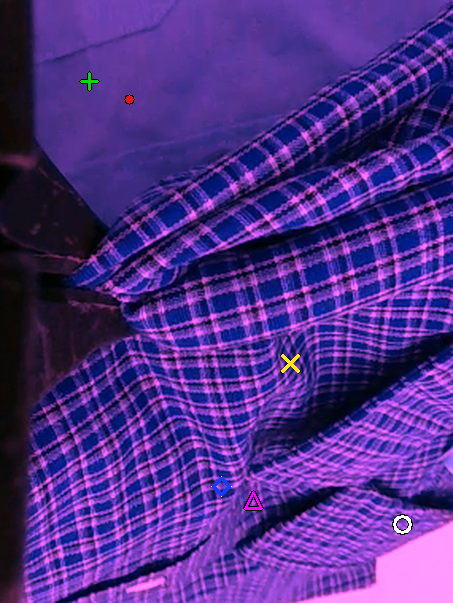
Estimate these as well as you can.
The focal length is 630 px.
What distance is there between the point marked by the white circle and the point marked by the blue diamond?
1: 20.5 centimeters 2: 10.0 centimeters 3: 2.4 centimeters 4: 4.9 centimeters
2
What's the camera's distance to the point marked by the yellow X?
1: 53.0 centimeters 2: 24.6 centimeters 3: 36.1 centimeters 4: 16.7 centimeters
4
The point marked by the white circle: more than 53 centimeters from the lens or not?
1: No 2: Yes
1
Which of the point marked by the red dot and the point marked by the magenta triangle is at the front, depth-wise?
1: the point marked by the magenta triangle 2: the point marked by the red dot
2
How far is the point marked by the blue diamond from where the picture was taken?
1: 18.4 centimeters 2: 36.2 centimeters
1
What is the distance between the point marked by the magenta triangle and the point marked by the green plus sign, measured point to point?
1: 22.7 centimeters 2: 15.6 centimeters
2
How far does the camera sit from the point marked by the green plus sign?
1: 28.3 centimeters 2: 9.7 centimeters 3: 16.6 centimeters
3
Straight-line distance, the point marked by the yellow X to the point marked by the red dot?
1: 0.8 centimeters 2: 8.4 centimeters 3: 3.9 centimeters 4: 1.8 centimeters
2
